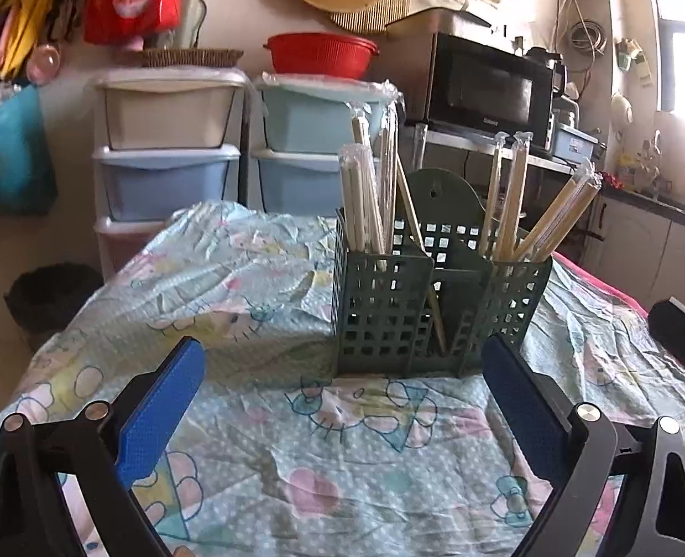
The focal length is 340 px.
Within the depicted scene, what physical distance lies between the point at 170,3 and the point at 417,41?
0.683 meters

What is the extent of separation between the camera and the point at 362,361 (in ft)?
0.871

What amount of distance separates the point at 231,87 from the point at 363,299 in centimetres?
62.3

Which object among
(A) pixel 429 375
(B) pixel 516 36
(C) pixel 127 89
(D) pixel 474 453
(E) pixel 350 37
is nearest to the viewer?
(D) pixel 474 453

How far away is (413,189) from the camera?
28.3 centimetres

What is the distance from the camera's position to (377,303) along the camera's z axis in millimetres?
244

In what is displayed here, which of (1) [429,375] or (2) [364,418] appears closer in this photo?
(2) [364,418]

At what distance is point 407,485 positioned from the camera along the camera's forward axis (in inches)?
6.91

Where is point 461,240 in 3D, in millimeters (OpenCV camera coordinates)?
(112, -35, 305)

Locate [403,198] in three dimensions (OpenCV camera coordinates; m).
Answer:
(0.050, -0.064, 0.267)

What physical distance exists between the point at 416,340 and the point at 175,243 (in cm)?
38.7

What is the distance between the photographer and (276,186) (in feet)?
2.478

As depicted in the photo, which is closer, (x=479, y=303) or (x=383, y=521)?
(x=383, y=521)

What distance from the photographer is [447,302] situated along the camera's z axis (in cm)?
25.3

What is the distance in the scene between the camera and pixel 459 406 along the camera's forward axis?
9.38 inches

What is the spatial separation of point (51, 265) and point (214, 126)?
29.88 inches

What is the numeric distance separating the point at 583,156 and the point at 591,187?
1461mm

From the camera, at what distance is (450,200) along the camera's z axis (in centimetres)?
29.1

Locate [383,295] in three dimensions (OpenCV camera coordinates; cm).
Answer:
(2.9, 1.2, 24.1)

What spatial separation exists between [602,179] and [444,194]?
5.102 feet

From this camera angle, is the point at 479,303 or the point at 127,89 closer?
the point at 479,303

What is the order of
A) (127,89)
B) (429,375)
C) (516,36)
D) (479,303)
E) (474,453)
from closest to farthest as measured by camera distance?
(474,453) < (479,303) < (429,375) < (127,89) < (516,36)

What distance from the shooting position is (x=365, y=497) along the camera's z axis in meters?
0.166
